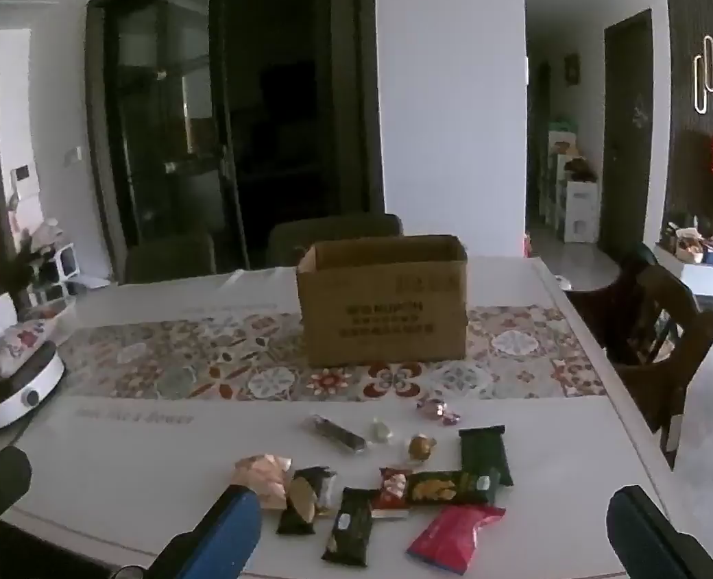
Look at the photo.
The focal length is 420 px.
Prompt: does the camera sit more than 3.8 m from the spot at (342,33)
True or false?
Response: False

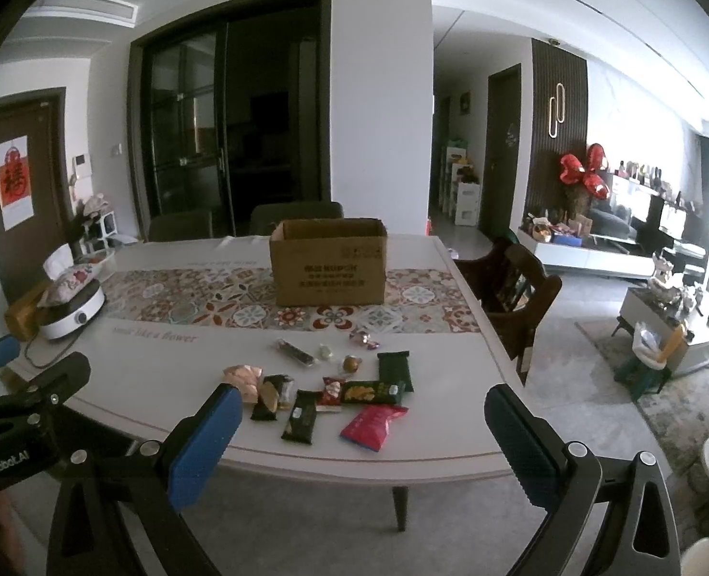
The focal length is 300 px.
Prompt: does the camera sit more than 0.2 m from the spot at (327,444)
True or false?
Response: True

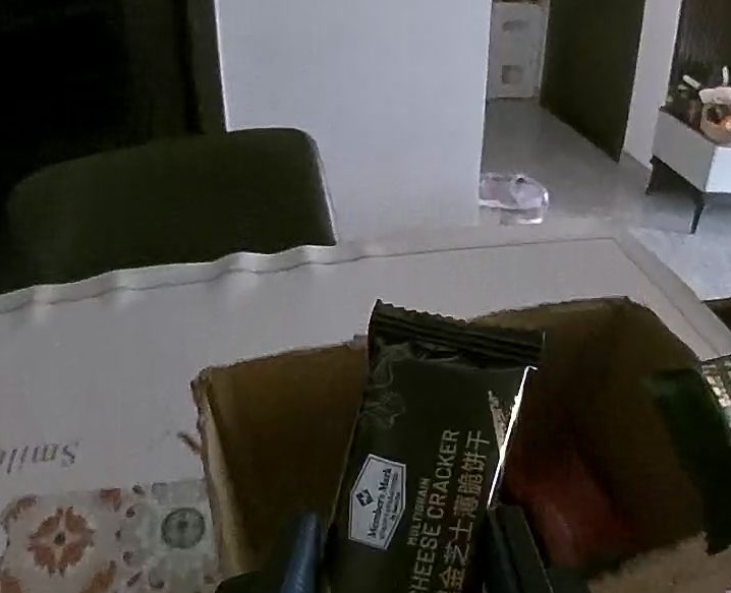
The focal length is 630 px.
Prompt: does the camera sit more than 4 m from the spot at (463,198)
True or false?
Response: False

